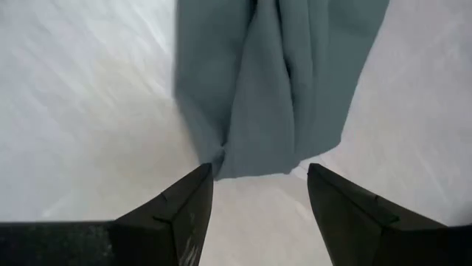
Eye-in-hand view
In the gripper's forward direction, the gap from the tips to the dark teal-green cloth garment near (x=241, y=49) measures 8.2 cm.
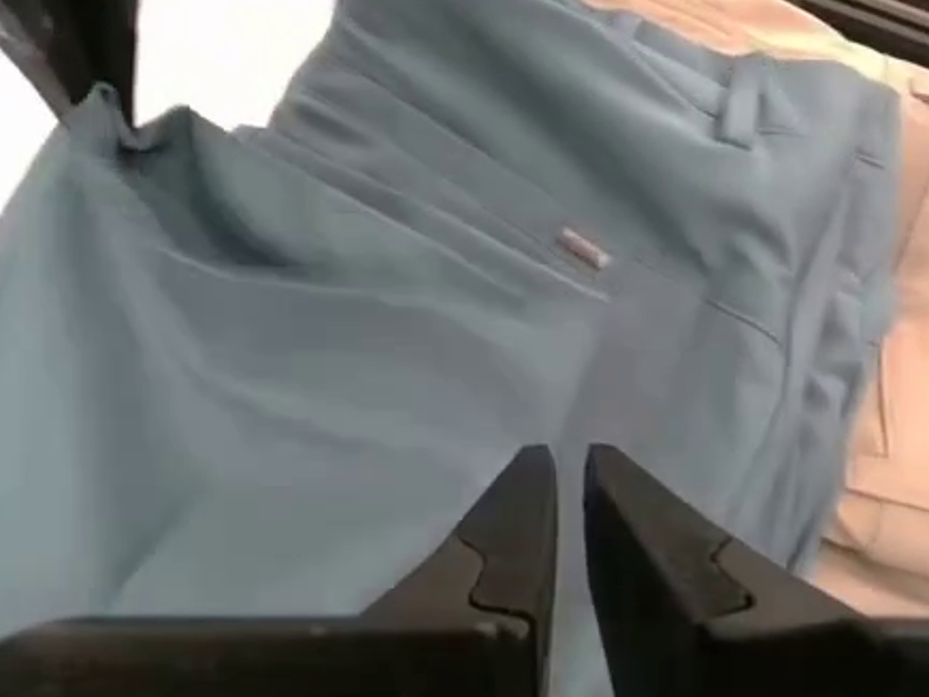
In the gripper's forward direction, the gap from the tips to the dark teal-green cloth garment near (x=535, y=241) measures 14.7 cm.
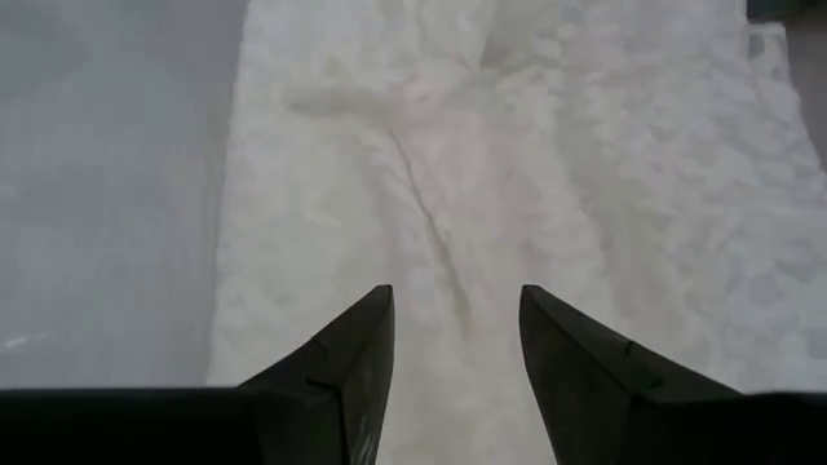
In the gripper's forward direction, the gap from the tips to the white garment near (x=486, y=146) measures 13.2 cm.
